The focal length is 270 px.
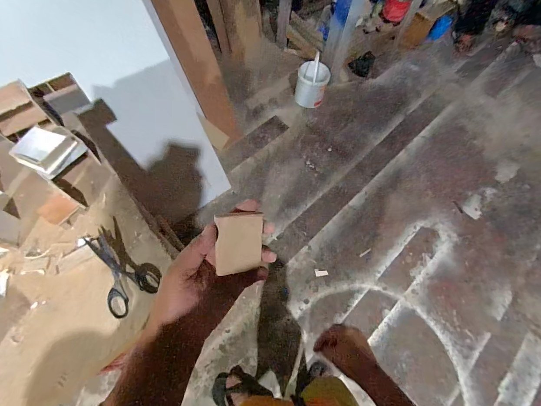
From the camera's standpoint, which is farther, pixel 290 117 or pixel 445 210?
pixel 290 117

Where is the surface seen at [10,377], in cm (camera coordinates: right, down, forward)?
(-37.3, 25.1, 38.0)

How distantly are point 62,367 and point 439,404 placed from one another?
1293 mm

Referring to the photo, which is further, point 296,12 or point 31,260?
point 296,12

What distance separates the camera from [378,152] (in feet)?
4.910

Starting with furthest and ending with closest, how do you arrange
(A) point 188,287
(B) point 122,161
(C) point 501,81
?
1. (C) point 501,81
2. (B) point 122,161
3. (A) point 188,287

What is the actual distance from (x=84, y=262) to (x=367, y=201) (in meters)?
1.236

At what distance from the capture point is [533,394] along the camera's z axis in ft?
3.476

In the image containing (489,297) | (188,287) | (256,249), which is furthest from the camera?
(489,297)

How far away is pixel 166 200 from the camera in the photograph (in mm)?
1161

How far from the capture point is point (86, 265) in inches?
17.68

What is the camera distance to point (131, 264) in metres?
0.462

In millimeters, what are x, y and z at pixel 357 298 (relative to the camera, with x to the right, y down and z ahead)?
(386, 424, 1181)

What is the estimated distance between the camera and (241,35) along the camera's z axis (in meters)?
1.654

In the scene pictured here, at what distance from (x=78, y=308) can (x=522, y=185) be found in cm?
189.4

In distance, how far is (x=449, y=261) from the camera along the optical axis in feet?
4.119

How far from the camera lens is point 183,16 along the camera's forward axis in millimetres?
1113

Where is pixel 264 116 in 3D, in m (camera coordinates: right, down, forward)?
(-0.037, -0.509, 1.558)

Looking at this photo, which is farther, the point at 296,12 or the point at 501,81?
the point at 501,81

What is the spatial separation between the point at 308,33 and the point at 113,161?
1.302 meters

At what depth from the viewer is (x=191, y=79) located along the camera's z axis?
1.276 metres

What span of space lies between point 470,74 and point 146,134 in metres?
1.893

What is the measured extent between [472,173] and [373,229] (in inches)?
25.14
